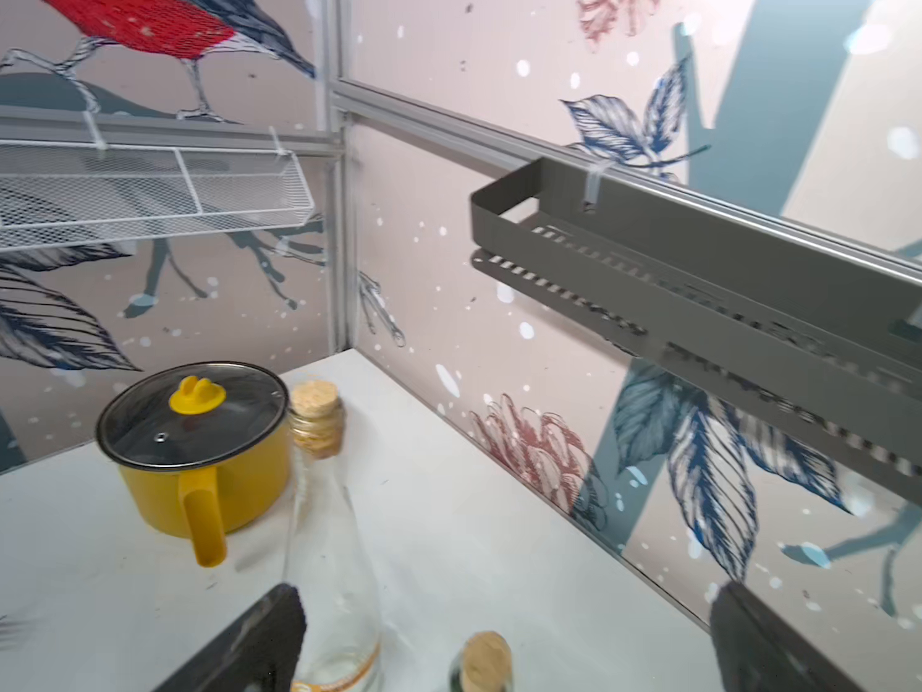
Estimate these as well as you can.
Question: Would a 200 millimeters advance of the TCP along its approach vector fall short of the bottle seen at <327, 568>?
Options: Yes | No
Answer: No

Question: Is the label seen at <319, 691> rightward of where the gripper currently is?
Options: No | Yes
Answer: No

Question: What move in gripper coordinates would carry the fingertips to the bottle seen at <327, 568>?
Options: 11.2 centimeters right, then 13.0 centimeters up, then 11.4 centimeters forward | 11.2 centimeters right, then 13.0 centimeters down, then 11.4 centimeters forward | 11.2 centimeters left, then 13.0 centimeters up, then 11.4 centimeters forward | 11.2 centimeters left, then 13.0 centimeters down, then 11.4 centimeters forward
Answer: 11.2 centimeters left, then 13.0 centimeters down, then 11.4 centimeters forward

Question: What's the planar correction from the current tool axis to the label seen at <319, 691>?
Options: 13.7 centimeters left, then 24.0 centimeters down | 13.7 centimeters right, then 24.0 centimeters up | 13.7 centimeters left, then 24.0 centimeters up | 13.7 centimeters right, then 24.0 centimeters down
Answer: 13.7 centimeters left, then 24.0 centimeters down

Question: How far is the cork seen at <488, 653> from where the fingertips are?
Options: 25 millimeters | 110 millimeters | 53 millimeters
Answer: 110 millimeters

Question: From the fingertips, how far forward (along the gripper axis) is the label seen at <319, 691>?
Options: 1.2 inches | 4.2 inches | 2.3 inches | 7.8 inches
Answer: 4.2 inches

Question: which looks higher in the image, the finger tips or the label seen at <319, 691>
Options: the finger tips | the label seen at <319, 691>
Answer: the finger tips

